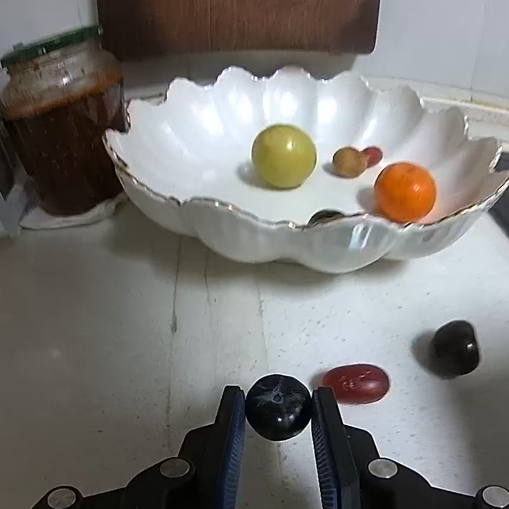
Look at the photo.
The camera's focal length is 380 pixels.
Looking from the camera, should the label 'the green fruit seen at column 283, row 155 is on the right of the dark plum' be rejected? yes
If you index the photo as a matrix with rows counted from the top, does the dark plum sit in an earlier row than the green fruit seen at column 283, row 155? no
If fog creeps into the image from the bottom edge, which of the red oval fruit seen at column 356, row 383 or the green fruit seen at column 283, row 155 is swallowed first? the red oval fruit
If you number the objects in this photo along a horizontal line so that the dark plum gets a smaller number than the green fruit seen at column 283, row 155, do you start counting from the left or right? right
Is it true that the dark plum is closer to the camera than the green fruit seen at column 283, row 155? yes
